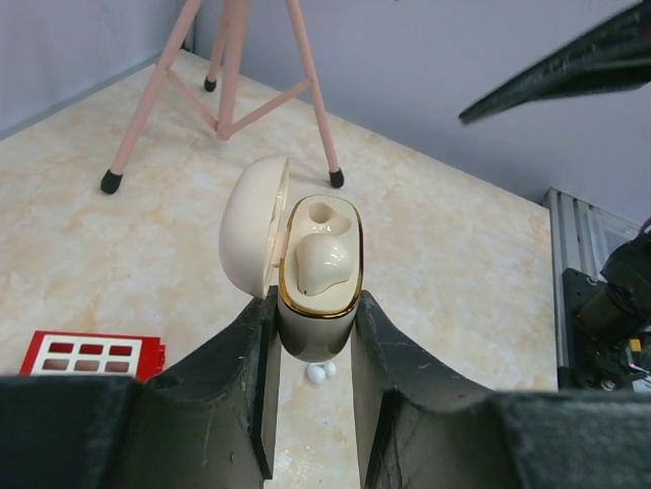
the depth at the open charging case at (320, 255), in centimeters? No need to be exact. 11
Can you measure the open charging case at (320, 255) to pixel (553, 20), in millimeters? 688
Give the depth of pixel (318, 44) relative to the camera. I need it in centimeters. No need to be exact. 75
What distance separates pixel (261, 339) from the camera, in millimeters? 104
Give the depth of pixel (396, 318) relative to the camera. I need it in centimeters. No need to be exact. 49
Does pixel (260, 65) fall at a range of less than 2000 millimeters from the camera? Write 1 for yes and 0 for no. 1
